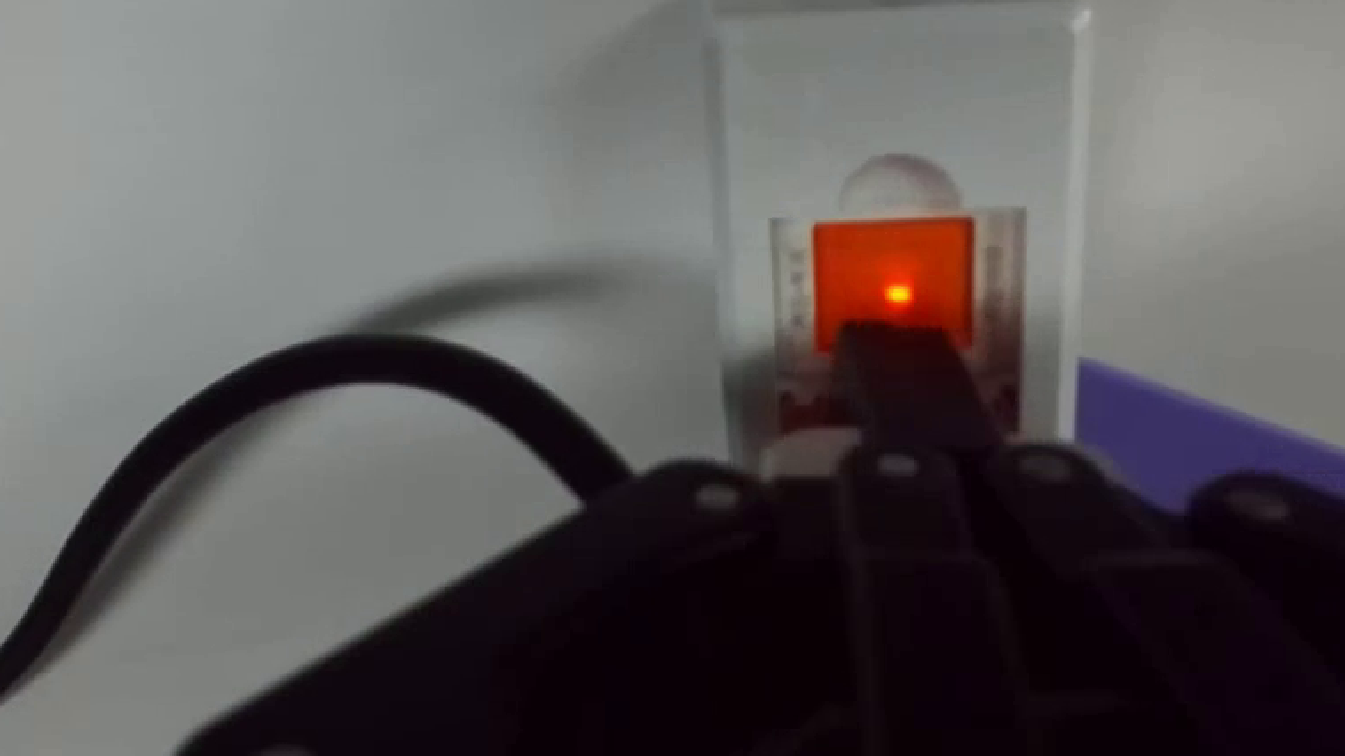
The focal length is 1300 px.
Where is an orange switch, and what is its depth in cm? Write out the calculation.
Pixel: (891, 263)
Endpoints: (816, 287), (972, 280)
Size in pixels = sqrt((972 - 816)**2 + (287 - 280)**2) = 156 px
Actual size ~ 2.1 cm
Depth = focal length * actual size / size in pixels = 1300 * 2.1 / 156 = 17.5 cm
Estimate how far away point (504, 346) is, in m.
0.226
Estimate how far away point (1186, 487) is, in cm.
22.9
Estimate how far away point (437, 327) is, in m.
0.225
